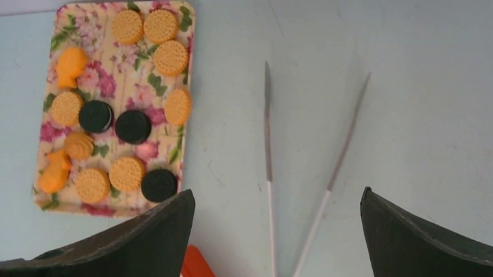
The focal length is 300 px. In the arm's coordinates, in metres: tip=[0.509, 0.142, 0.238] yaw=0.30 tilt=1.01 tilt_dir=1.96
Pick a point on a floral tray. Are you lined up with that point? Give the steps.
Floral tray: pixel (121, 80)
Going straight down, the gripper lands at: (304, 197)
Error right in the picture ≈ -0.253 m
Error up in the picture ≈ 0.163 m
Picture right, in the arm's axes = (cos(yaw), sin(yaw)) = (cos(0.30), sin(0.30)) = (0.955, 0.296)
Picture up, in the arm's axes = (-sin(yaw), cos(yaw)) = (-0.296, 0.955)
Move = error right × picture right + error up × picture up = -0.253 × (0.955, 0.296) + 0.163 × (-0.296, 0.955) = (-0.290, 0.081) m
Target = tip + move = (0.509, 0.142) + (-0.290, 0.081) = (0.219, 0.223) m
Length of the move = √((-0.290)² + 0.081²) = 0.301 m
Lined up (within 0.02 m)? 0.301 ≥ 0.02, so no
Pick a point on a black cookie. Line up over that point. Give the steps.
Black cookie: pixel (159, 184)
Going straight down, the gripper lands at: (304, 197)
Error right in the picture ≈ -0.185 m
Error up in the picture ≈ 0.017 m
Picture right, in the arm's axes = (cos(yaw), sin(yaw)) = (cos(0.30), sin(0.30)) = (0.955, 0.296)
Picture up, in the arm's axes = (-sin(yaw), cos(yaw)) = (-0.296, 0.955)
Move = error right × picture right + error up × picture up = -0.185 × (0.955, 0.296) + 0.017 × (-0.296, 0.955) = (-0.182, -0.039) m
Target = tip + move = (0.509, 0.142) + (-0.182, -0.039) = (0.327, 0.103) m
Length of the move = √((-0.182)² + (-0.039)²) = 0.186 m
Lined up before the move (within 0.02 m)? 0.186 ≥ 0.02, so no
